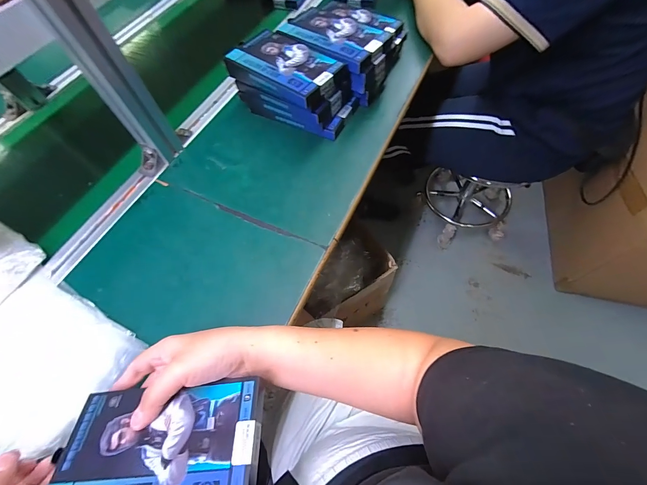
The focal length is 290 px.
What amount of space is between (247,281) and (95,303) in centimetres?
18.6

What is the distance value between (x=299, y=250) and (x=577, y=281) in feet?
3.612

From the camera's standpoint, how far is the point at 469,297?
1.073 metres

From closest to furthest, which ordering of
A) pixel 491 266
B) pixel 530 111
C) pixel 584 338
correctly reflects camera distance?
pixel 530 111 → pixel 584 338 → pixel 491 266

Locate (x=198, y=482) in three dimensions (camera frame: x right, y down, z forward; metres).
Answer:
(-0.092, 0.176, 0.215)

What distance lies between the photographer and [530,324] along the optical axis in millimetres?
992

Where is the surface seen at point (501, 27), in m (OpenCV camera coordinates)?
(0.296, -0.358, 0.486)

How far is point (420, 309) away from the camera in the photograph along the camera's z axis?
3.444 feet

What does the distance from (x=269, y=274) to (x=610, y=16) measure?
2.256 ft

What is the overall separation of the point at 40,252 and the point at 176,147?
0.226 meters

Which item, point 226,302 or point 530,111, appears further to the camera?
point 530,111

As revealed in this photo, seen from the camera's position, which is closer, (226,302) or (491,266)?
(226,302)

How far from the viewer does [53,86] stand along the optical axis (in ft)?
1.908

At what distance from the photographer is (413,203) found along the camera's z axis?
1218mm

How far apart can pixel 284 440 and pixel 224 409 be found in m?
0.221

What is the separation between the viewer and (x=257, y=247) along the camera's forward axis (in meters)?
0.387

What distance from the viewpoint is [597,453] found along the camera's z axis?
108mm

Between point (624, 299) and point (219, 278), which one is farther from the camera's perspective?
point (624, 299)

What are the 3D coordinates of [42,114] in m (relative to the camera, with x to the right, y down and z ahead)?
(-0.538, -0.244, 0.558)

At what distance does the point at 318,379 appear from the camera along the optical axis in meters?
0.274

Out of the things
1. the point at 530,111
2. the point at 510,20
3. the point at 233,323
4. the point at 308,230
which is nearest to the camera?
the point at 233,323

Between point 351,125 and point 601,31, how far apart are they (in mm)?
460

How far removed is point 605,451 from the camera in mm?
108
